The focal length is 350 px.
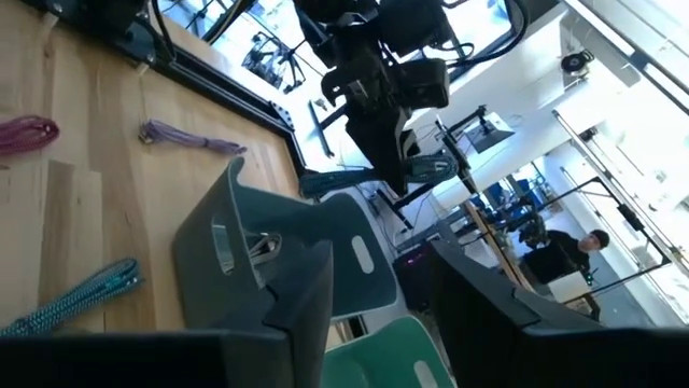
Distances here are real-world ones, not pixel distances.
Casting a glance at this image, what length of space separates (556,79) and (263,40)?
4026mm

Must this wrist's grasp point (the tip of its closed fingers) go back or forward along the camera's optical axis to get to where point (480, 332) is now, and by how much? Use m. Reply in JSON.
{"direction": "back", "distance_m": 0.038}

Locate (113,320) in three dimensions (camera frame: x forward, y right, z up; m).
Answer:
(0.287, -0.198, -0.105)

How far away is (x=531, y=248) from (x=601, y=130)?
251.5 cm

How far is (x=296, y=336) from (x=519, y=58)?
17.668 ft

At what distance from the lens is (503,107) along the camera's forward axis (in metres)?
4.955

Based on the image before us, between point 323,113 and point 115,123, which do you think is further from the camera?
point 323,113

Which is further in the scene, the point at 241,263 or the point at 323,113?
the point at 323,113

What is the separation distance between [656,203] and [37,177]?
513.2cm

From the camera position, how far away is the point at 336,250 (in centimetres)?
55.3

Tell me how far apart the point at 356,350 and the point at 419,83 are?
371 millimetres

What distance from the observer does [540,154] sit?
4.867m

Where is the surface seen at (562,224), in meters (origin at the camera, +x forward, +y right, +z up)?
(3.774, 2.299, -0.334)

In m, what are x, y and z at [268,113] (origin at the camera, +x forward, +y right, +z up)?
(0.725, -0.172, 0.167)

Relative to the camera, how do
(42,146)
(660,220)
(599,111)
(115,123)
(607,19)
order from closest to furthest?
(42,146)
(115,123)
(607,19)
(660,220)
(599,111)

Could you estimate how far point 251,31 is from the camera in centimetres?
304.5

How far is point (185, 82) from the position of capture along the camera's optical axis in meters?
0.549

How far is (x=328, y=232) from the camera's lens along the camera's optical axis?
21.90 inches

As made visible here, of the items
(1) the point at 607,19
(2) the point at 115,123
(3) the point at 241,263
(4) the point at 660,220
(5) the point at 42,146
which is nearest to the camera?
(3) the point at 241,263

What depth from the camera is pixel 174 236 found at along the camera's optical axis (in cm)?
37.3

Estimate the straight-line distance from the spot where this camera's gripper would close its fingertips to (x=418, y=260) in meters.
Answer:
2.953

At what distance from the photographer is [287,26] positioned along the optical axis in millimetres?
3252

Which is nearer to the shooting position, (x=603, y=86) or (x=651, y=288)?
(x=651, y=288)

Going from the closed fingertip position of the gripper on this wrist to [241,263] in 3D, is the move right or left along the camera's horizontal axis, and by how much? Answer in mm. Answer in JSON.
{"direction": "left", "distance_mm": 102}

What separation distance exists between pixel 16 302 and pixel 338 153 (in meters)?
3.231

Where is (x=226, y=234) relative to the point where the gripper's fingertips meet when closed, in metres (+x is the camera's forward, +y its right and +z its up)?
(0.204, -0.123, -0.018)

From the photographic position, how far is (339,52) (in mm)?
344
